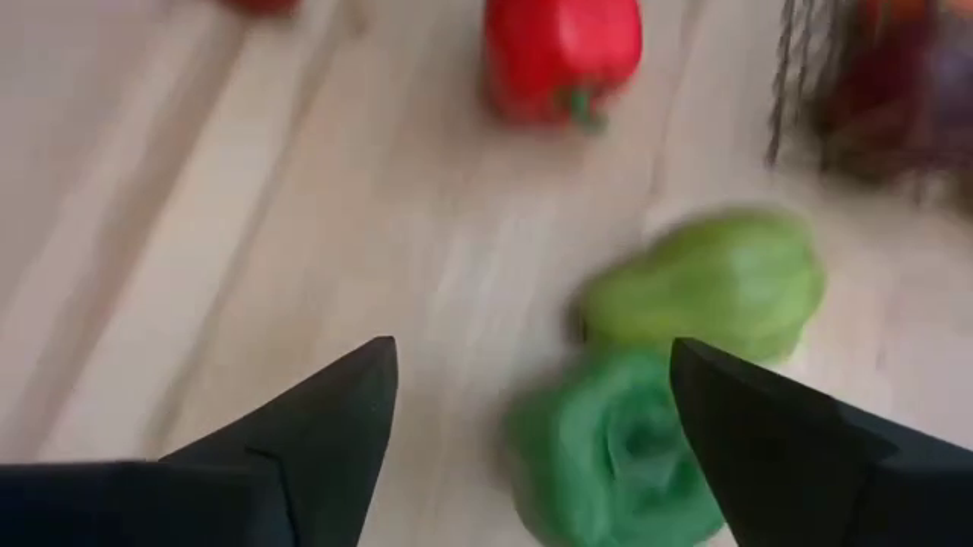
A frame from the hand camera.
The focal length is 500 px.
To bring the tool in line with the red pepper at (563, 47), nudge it right.
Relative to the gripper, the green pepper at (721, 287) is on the right.
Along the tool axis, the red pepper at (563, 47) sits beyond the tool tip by 13.4 cm.
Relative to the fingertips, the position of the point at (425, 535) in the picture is lower.
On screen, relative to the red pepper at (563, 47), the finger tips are lower.
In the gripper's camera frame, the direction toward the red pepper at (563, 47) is up.
